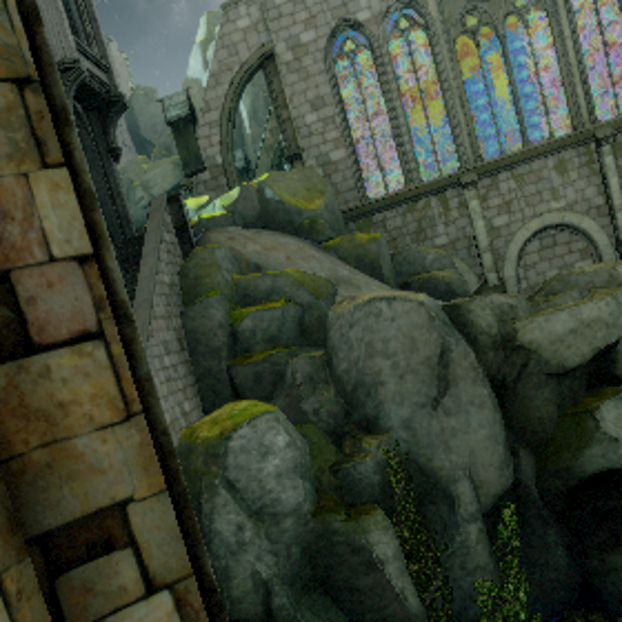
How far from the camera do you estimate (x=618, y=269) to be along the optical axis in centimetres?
1875

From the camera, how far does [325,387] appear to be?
16314mm

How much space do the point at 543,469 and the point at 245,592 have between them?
7230mm

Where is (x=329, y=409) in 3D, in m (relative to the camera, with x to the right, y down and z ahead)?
(0.36, 2.28, 15.87)

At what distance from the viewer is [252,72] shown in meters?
31.3

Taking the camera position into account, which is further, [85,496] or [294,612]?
[294,612]

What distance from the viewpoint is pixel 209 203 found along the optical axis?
2969 cm

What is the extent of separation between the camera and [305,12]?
31.1 m

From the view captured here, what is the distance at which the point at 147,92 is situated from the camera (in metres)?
65.9

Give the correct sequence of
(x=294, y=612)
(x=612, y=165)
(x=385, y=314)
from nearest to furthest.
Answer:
(x=294, y=612)
(x=385, y=314)
(x=612, y=165)

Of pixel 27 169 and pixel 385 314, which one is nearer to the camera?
pixel 27 169

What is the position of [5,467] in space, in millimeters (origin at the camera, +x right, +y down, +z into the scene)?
(-1528, 777, 3315)

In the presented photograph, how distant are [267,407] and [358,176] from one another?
18.3 meters

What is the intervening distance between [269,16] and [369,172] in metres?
42.2

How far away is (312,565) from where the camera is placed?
13343mm

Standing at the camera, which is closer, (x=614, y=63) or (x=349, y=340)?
(x=349, y=340)

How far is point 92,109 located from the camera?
26537mm

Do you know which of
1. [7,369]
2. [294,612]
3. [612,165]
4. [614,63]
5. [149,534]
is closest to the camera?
[7,369]

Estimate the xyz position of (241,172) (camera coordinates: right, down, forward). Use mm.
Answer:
(-4323, -7655, 43189)

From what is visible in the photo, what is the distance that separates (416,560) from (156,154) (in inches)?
1906

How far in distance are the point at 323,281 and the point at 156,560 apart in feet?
63.0

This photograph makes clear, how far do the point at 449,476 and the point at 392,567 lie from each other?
2693 millimetres

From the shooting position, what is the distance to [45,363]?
356cm
